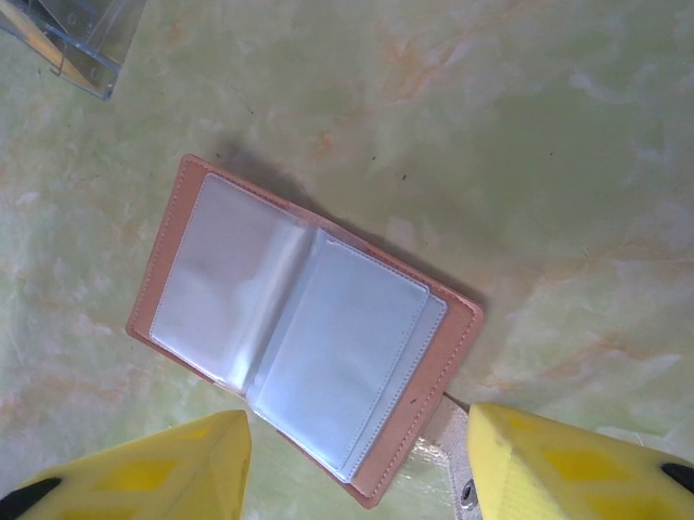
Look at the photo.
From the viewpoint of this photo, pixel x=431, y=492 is one hundred eighty-one millimetres away.
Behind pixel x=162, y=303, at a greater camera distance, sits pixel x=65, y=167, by fifty-seven millimetres.
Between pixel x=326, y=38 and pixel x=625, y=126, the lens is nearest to pixel x=625, y=126.
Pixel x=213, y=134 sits two hundred twenty-eight millimetres from the camera.
